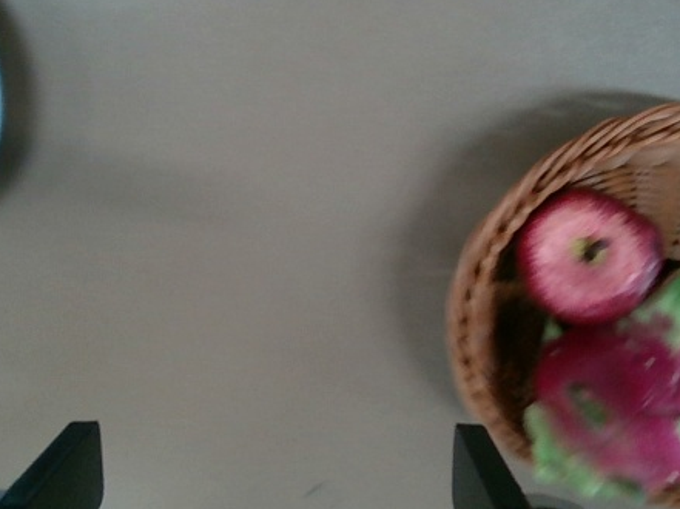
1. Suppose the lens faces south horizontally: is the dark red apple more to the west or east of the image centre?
west
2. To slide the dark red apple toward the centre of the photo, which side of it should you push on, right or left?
right
